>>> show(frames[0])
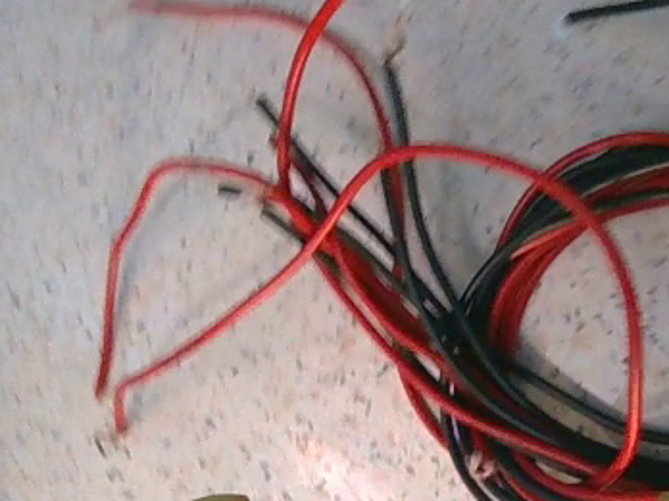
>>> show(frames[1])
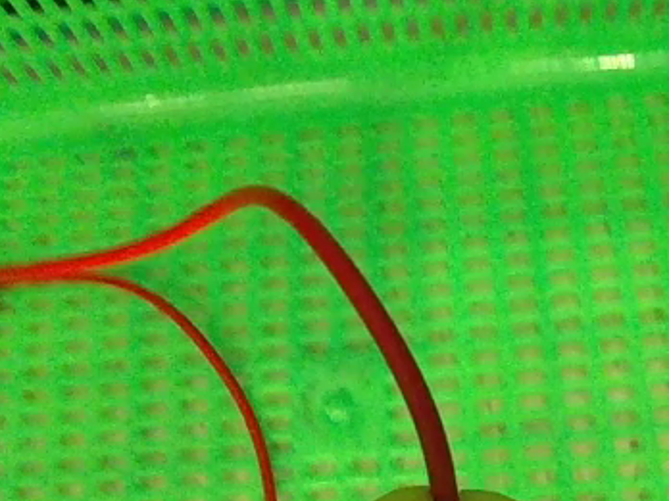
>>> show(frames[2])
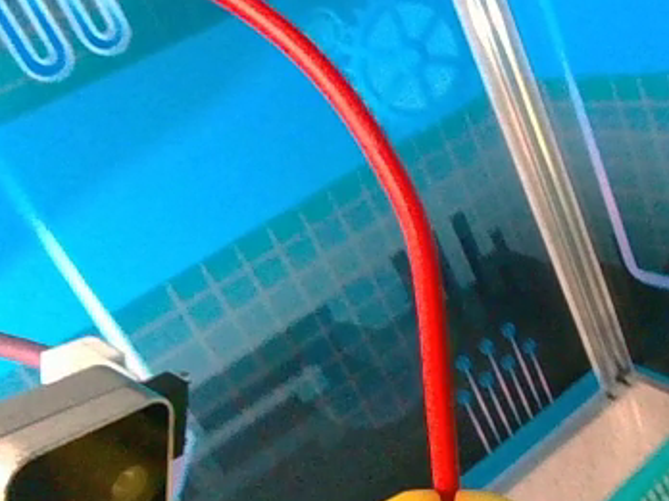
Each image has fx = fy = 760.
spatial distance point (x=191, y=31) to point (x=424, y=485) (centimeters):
57.6
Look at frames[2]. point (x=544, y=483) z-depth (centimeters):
84.1
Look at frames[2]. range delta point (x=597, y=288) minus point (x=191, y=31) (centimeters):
21.1
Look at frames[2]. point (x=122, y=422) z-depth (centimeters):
17.5
